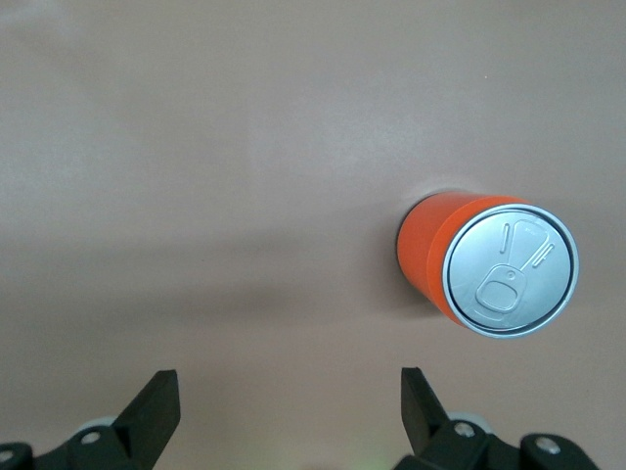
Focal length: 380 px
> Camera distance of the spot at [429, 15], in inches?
23.4 in or so.
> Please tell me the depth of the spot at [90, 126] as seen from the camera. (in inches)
Depth: 24.2 in.
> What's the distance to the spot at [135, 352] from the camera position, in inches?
That's 26.5 in.
